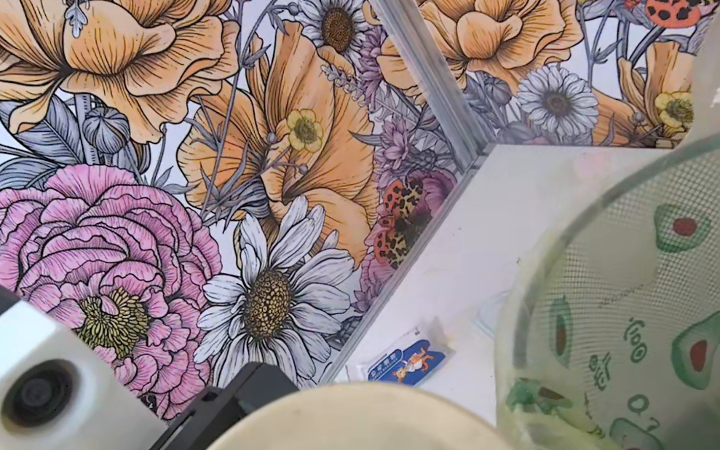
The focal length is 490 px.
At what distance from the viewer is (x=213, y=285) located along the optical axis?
68.3 centimetres

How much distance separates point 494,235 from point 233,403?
60.8cm

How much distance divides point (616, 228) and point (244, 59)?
1.708ft

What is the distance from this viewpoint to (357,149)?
792 mm

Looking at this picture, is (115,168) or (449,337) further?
(449,337)

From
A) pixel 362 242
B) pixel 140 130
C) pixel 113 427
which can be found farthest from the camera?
pixel 362 242

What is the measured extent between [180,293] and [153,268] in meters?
0.048

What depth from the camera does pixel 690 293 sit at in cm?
34.8

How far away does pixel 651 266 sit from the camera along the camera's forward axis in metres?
0.331

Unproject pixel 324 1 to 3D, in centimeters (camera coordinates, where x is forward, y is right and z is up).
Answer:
(73.6, -5.1, 28.1)

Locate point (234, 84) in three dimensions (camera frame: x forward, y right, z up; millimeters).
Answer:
(673, -164, 163)

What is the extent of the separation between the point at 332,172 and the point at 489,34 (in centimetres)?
28.4

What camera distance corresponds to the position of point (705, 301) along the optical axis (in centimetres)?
35.2

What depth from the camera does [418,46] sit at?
0.814 metres

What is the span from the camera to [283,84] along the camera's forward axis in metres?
0.713

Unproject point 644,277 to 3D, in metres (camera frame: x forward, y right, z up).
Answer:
(0.335, 0.195, -0.036)

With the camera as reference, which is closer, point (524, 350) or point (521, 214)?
point (524, 350)

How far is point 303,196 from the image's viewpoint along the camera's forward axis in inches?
29.31

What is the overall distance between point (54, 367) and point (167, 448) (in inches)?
2.17

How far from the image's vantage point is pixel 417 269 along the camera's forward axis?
2.557ft

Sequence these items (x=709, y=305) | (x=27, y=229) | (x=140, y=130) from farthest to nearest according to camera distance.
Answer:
(x=140, y=130) > (x=27, y=229) > (x=709, y=305)

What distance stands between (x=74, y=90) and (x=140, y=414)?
19.89 inches

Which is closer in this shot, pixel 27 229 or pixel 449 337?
pixel 27 229
